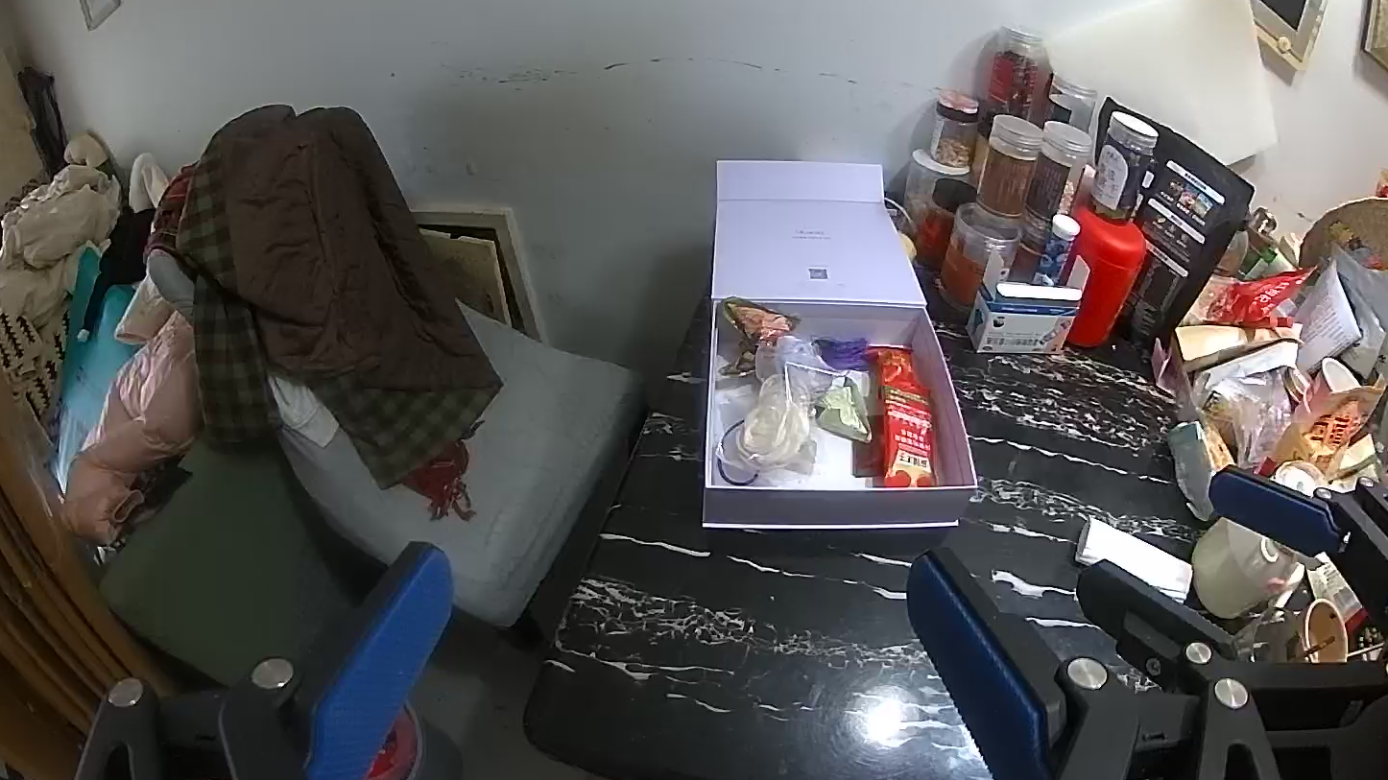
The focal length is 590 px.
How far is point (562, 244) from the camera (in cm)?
105.2
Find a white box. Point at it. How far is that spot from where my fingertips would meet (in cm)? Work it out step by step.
Where the fingertips would meet: at (673, 535), depth: about 13.1 cm
White box: at (807, 242), depth: about 65.0 cm
Ahead = object depth - fingertip depth = 65.0 - 13.1 = 51.9 cm
Right of the fingertips: about 15.2 cm
Down from the fingertips: about -19.5 cm
Distance = sqrt(ahead^2 + right^2 + down^2) = sqrt(51.9^2 + 15.2^2 + (-19.5)^2) = 57.5 cm
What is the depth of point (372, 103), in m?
0.92
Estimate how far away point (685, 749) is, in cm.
35.5
